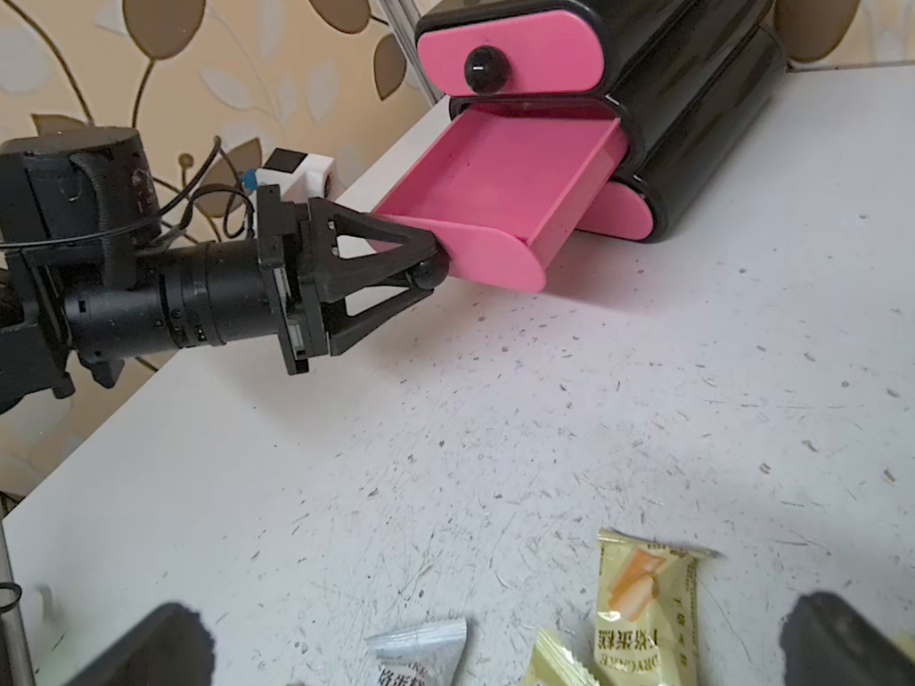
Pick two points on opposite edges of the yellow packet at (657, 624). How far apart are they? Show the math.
Real size ≈ 4.3 cm
Edge pixels: (596, 623), (697, 625)
Apparent size = √((697 − 596)² + (625 − 623)²) = 101 px
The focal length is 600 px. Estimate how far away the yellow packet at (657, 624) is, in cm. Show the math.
Depth = focal length × real size / apparent size = 600 × 4.3 / 101 = 25.5 cm
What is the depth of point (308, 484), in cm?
44.1
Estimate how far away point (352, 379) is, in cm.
50.4
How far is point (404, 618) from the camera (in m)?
0.332
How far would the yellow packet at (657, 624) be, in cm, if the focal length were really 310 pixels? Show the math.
Depth = focal length × real size / apparent size = 310 × 4.3 / 101 = 13.2 cm
